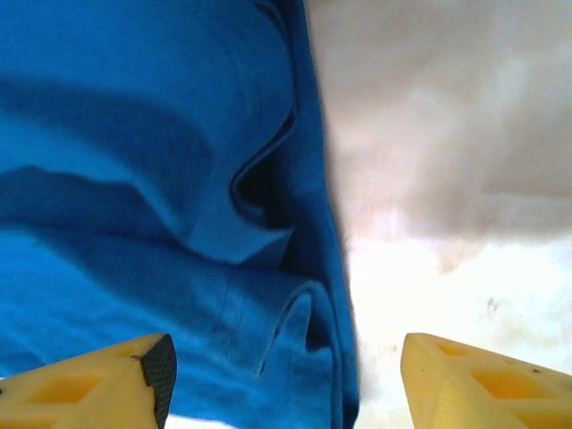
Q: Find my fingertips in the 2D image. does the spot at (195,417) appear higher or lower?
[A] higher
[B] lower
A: B
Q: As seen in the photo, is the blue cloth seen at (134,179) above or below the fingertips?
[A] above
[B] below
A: A
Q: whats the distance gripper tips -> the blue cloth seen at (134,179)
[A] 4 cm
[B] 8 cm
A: B
